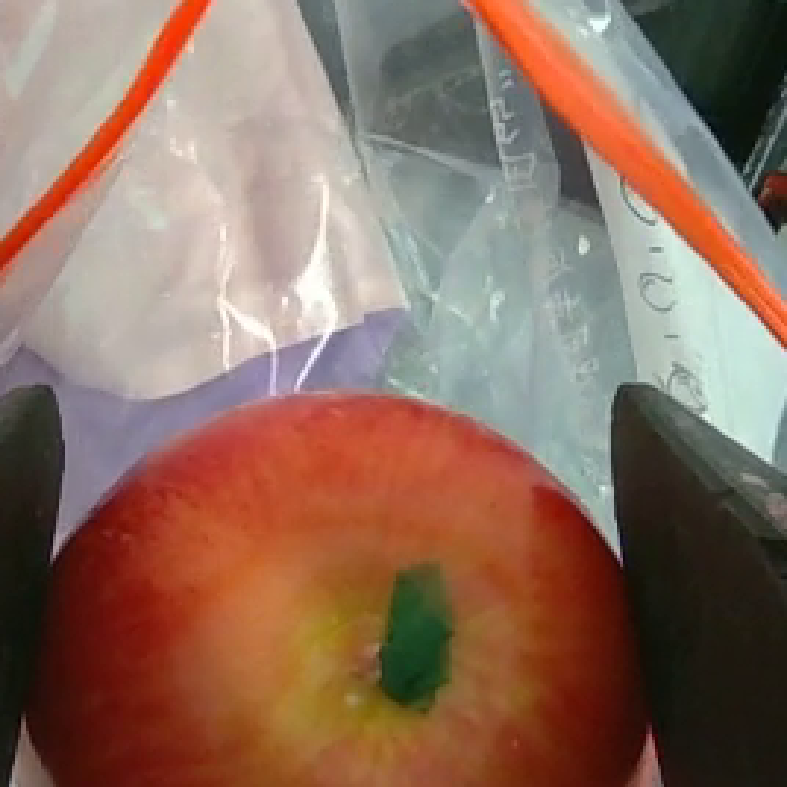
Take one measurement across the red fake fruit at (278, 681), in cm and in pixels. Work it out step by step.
Physical span ~ 5.9 cm
Opposite edges: (36, 681), (641, 681)
Span in the image = 641 - 36 = 605 px
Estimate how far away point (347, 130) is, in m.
0.26
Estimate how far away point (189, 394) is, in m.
0.23
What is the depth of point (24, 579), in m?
0.12
